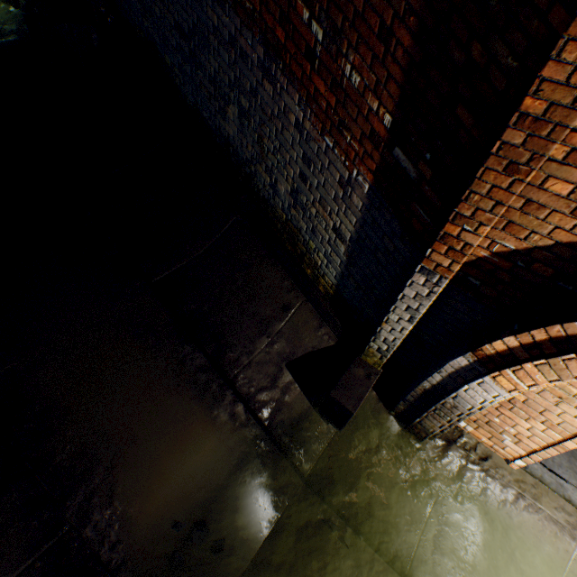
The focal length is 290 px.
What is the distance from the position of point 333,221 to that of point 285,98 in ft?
4.11

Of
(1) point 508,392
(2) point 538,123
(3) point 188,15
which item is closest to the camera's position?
(2) point 538,123

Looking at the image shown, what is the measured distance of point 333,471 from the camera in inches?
132

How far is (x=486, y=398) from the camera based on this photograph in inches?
102

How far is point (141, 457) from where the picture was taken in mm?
2697

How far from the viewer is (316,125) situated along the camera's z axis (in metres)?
2.69

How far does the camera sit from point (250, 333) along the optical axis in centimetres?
356

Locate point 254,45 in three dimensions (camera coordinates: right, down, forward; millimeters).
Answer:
(-314, -2257, 2680)

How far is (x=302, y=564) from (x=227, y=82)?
4997mm

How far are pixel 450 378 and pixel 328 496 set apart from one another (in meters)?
1.85

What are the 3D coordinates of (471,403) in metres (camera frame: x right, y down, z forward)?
(1.73, 1.08, 2.72)

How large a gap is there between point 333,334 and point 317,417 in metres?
1.06

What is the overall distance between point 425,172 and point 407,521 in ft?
11.6

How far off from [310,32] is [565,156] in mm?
2022

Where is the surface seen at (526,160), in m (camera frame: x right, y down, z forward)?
(1.37, -0.73, 1.66)

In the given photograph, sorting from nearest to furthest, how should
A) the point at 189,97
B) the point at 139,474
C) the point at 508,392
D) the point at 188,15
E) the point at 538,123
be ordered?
1. the point at 538,123
2. the point at 508,392
3. the point at 139,474
4. the point at 188,15
5. the point at 189,97

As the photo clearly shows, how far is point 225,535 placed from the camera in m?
2.79

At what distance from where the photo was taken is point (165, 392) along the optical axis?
300 centimetres

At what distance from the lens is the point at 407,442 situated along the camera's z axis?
11.5 ft

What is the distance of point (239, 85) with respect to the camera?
300 centimetres

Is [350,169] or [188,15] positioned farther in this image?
[188,15]

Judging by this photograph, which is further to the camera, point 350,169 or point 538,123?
point 350,169

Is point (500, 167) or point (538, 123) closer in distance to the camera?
point (538, 123)
